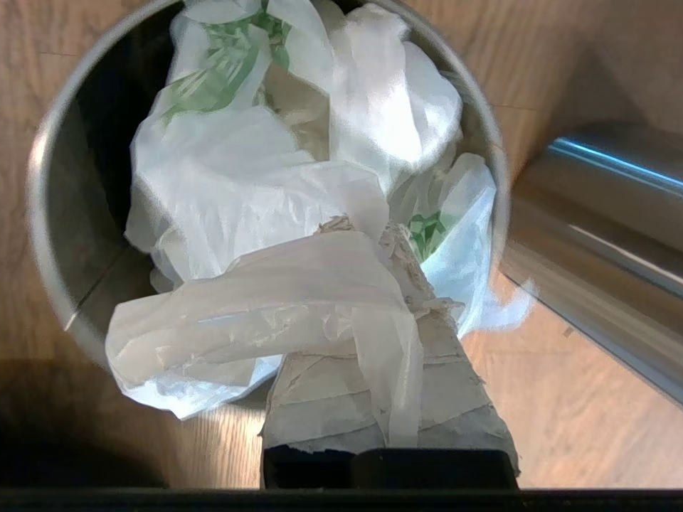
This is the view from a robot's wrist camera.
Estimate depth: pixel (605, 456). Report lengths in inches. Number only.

31.1

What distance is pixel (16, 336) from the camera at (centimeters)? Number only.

49.2

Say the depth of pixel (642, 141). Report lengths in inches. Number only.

19.0

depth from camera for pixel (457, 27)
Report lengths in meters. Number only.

0.481

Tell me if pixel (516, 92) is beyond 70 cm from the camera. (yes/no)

No

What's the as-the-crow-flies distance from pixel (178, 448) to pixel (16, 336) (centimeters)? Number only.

25.2

